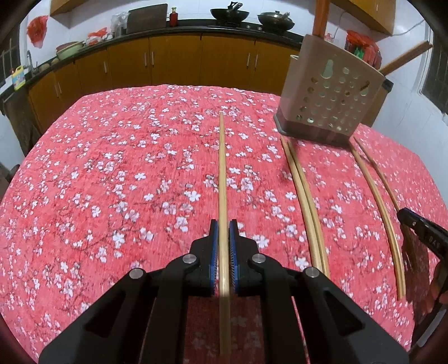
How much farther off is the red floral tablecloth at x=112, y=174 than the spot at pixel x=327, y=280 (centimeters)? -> 9.7 centimeters
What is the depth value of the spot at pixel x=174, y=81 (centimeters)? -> 113.3 centimeters
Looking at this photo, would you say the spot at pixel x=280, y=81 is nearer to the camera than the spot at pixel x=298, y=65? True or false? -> false
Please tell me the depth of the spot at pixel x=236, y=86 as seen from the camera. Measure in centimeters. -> 119.6 centimeters
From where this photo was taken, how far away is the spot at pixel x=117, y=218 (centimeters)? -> 12.4 centimeters
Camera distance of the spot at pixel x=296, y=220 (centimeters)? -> 14.2 centimeters
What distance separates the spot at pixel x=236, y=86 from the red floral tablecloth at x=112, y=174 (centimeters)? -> 129.3 centimeters
